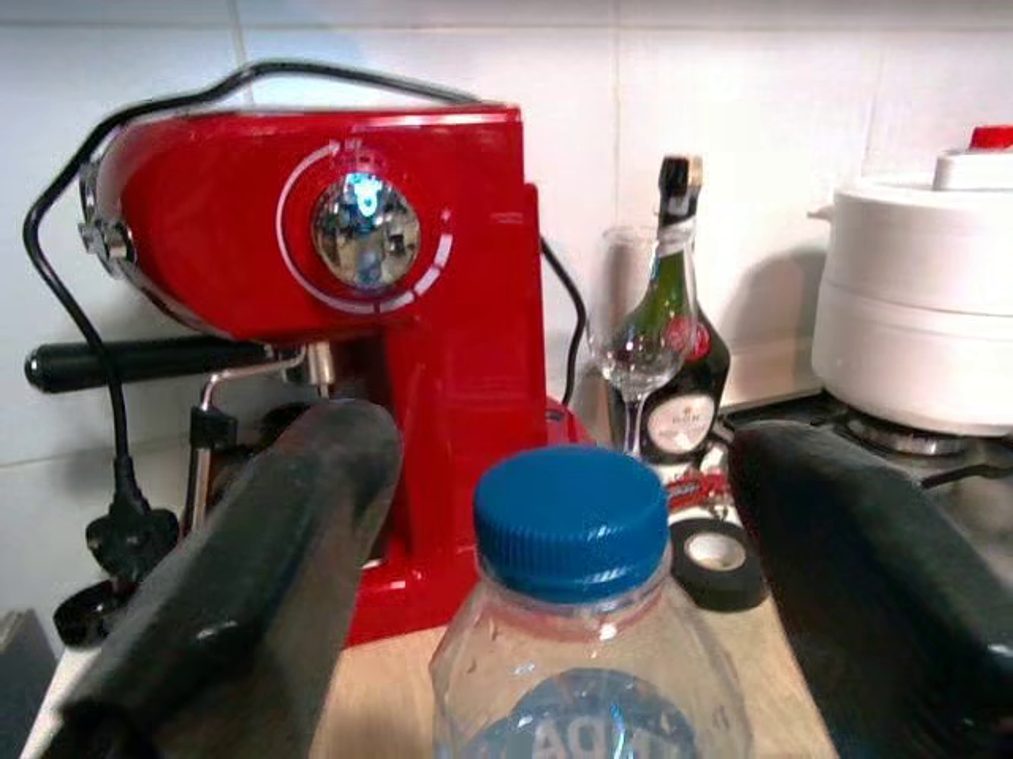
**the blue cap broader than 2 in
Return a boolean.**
false

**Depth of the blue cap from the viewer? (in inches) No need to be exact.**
4 in

